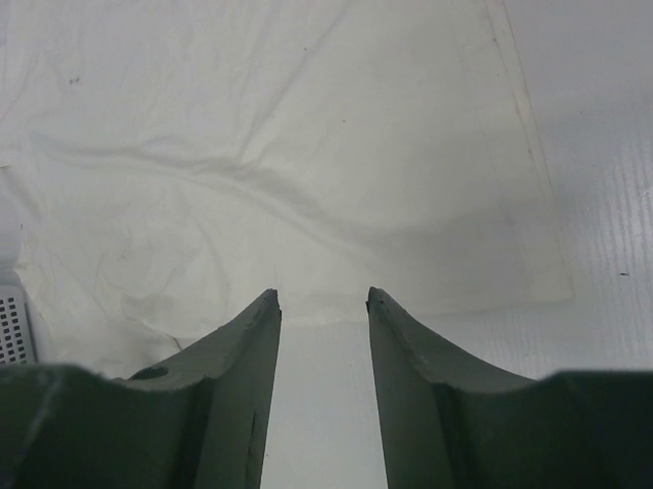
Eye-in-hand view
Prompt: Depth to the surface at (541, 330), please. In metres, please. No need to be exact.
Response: Depth: 0.23 metres.

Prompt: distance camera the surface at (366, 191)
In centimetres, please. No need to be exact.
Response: Around 27 centimetres.

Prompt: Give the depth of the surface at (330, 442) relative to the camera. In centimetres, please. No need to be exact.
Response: Somewhere near 32 centimetres.

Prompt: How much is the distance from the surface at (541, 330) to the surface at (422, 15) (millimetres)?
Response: Around 201 millimetres.

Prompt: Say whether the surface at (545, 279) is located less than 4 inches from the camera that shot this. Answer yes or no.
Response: No.

